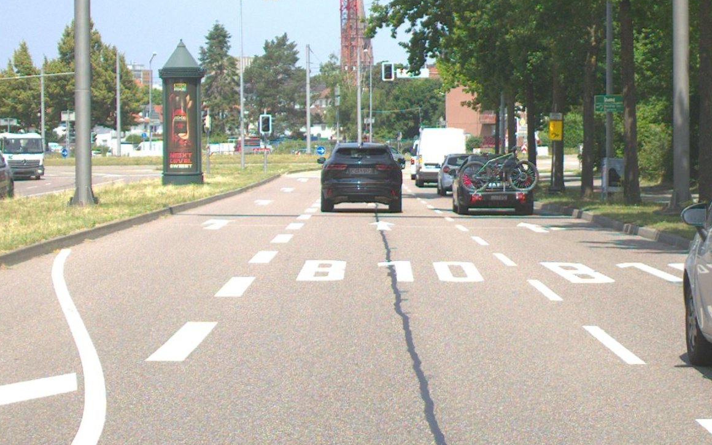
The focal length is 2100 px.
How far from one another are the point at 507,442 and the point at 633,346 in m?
5.35

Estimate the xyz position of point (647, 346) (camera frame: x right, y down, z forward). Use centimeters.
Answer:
(222, 94, 1598)

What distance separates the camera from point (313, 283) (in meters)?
22.7

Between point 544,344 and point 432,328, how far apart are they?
4.87 feet

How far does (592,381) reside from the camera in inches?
531

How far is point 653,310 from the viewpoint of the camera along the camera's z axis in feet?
63.7

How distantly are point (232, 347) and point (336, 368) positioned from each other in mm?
1654

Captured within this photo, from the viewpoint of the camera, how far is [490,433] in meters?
11.3

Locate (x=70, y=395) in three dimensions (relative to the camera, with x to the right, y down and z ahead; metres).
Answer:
(-1.70, 1.03, 12.67)

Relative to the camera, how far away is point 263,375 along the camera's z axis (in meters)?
13.8

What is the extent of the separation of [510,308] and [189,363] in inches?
222

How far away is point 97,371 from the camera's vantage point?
1401 cm

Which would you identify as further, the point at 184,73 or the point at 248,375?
the point at 184,73

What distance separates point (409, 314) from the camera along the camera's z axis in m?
18.7

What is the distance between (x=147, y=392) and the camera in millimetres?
12894

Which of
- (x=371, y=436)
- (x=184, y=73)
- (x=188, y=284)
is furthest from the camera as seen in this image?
(x=184, y=73)

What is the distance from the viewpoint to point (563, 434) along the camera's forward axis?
11.1m

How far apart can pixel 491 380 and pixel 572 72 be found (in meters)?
55.1

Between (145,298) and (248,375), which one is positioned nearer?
(248,375)

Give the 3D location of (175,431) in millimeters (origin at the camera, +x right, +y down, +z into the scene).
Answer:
(-952, 1095, 11160)

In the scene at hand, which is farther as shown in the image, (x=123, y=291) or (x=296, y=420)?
(x=123, y=291)

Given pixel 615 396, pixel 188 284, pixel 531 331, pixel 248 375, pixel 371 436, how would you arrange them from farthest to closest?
pixel 188 284 → pixel 531 331 → pixel 248 375 → pixel 615 396 → pixel 371 436

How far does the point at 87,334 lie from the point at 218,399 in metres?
4.16
